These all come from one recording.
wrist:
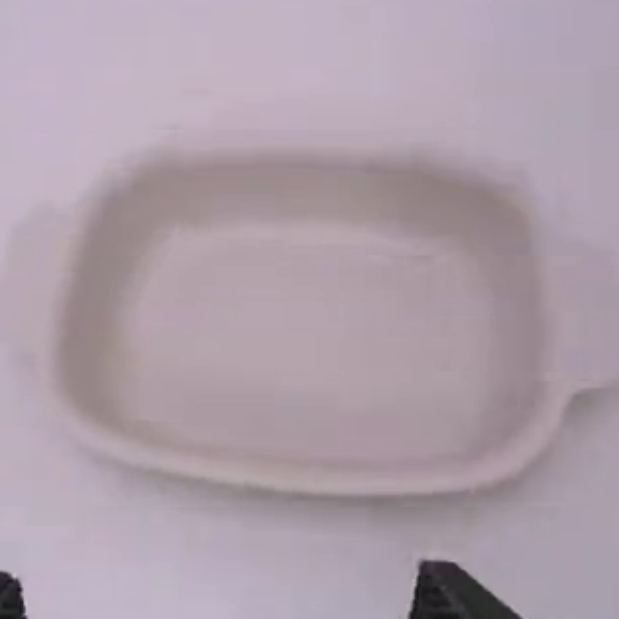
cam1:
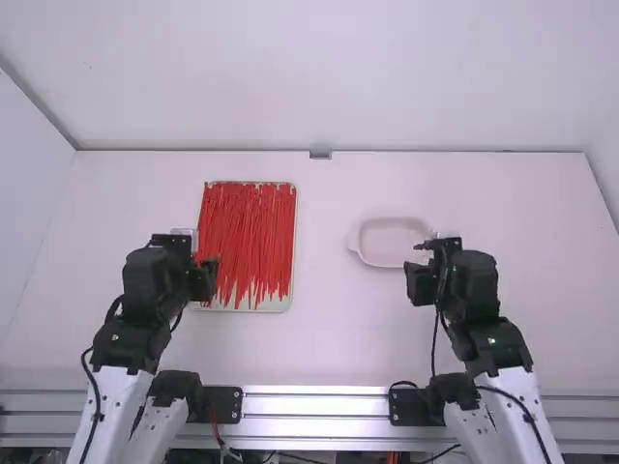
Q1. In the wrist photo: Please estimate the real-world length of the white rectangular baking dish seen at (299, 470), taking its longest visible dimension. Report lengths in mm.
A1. Around 224mm

